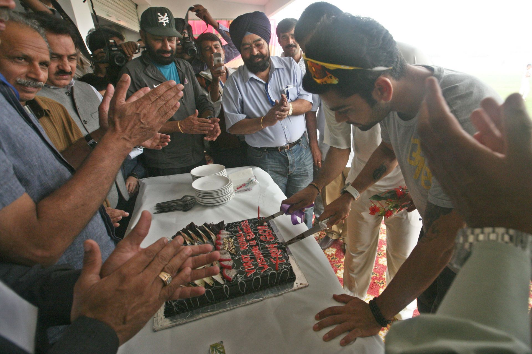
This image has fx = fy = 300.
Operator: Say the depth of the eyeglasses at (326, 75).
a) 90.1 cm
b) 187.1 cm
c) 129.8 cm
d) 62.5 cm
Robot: d) 62.5 cm
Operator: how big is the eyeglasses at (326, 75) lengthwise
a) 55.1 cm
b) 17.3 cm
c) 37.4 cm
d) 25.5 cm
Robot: b) 17.3 cm
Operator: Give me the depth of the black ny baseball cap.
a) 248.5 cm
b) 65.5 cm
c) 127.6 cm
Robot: c) 127.6 cm
